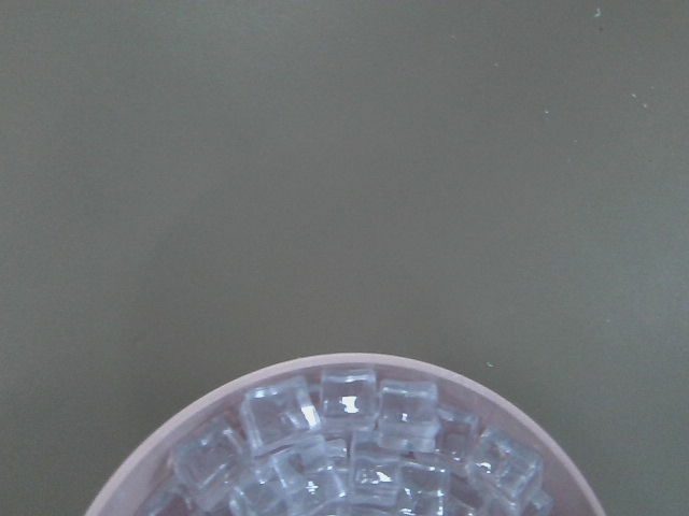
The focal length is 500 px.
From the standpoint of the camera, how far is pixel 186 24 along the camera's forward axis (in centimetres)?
29.3

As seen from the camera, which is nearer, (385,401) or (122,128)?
(385,401)

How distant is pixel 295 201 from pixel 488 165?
0.392ft

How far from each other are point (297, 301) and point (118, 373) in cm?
9.8

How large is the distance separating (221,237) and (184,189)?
33 mm

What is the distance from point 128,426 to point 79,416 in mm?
25

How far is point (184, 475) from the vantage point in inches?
7.65

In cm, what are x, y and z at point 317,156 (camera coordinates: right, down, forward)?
(-1.6, -6.1, 29.0)

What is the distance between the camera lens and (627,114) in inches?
12.77

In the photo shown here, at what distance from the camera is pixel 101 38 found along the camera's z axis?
0.932 ft

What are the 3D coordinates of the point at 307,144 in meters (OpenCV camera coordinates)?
(-0.022, -0.068, 0.291)

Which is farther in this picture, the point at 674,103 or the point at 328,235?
the point at 674,103

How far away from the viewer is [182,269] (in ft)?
0.883

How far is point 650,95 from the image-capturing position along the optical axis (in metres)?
0.329

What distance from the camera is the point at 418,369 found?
18.1cm

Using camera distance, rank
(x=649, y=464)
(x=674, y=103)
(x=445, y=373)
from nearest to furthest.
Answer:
(x=445, y=373) → (x=649, y=464) → (x=674, y=103)

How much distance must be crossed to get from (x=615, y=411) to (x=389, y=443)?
16.4 centimetres

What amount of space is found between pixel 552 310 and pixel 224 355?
0.621 ft

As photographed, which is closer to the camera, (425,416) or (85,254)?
(425,416)

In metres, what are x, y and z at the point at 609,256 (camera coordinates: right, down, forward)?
(0.162, -0.003, 0.305)

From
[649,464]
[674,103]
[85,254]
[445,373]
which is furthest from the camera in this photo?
[674,103]

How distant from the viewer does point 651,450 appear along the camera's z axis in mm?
288

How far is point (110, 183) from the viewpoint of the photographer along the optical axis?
0.271 metres
